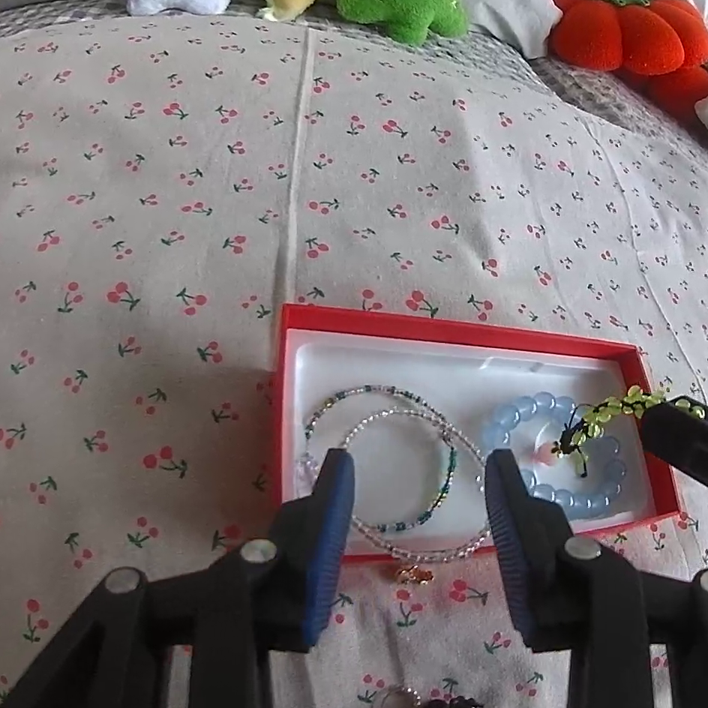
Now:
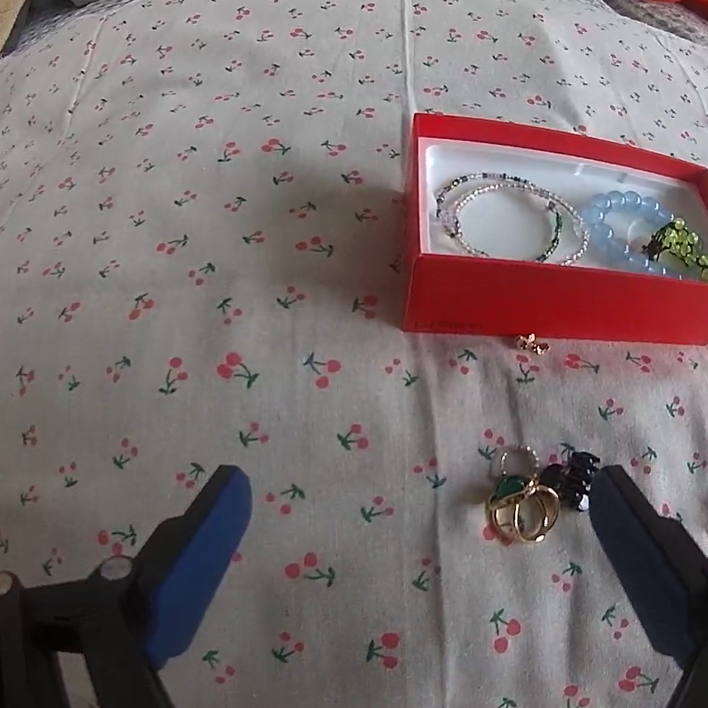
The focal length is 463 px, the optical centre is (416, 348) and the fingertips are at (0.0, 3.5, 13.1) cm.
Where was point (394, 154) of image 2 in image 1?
[262, 312]
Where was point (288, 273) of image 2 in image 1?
[135, 499]
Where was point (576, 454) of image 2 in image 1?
[459, 697]
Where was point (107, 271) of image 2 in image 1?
out of view
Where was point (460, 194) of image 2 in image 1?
[333, 424]
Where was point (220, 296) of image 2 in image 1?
[65, 525]
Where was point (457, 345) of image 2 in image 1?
[331, 588]
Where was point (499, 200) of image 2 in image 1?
[383, 433]
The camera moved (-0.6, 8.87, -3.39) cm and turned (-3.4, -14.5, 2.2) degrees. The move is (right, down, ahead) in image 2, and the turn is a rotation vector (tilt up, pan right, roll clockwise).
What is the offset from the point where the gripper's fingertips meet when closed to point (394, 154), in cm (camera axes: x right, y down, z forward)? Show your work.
Same point in image 1: (262, 312)
Lens distortion: too large to triangulate
Depth ≈ 26.4 cm
Right of the camera ≈ -1.4 cm
Down from the camera ≈ -11.8 cm
From the fingertips = (right, down, depth) - fingertips = (-1.4, -11.8, 26.4) - (0.0, 3.5, 13.1) = (-1.4, -15.3, 13.3) cm
Is that point where the fingertips would close? no
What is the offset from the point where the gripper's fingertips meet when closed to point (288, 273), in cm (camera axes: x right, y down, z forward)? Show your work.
Same point in image 1: (135, 499)
Lens distortion: too large to triangulate
Depth ≈ 21.2 cm
Right of the camera ≈ -6.1 cm
Down from the camera ≈ -3.6 cm
From the fingertips = (right, down, depth) - fingertips = (-6.1, -3.6, 21.2) - (0.0, 3.5, 13.1) = (-6.1, -7.1, 8.1) cm
Is that point where the fingertips would close? no
